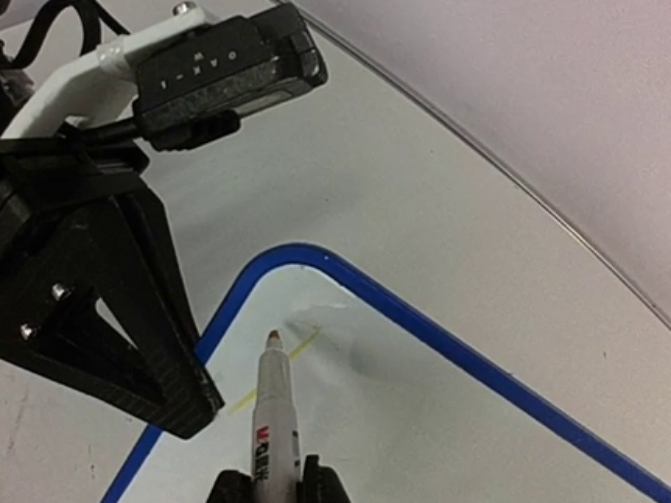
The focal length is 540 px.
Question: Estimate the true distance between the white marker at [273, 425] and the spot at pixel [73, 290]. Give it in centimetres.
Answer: roughly 8.0 centimetres

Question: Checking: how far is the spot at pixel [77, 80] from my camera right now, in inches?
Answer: roughly 5.2 inches

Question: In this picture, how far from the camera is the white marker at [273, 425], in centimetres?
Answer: roughly 10.5 centimetres

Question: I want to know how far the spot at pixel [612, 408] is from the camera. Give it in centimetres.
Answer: roughly 40.4 centimetres

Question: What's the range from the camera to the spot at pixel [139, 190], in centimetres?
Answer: roughly 17.0 centimetres

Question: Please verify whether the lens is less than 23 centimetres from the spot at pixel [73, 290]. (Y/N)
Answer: Y

